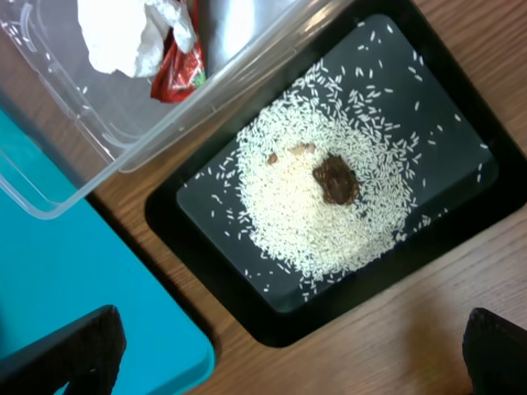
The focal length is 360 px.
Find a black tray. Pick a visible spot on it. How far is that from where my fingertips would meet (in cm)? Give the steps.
Where the fingertips would meet: at (290, 326), depth: about 9.5 cm
Black tray: at (467, 200), depth: about 29.9 cm
Forward = object depth - fingertip depth = 29.9 - 9.5 = 20.4 cm
Right of the fingertips: about 14.8 cm
Down from the fingertips: about -3.1 cm
Straight-line distance = sqrt(forward^2 + right^2 + down^2) = sqrt(20.4^2 + 14.8^2 + (-3.1)^2) = 25.4 cm
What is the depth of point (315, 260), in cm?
34.2
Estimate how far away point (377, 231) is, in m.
0.32
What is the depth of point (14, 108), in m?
0.35
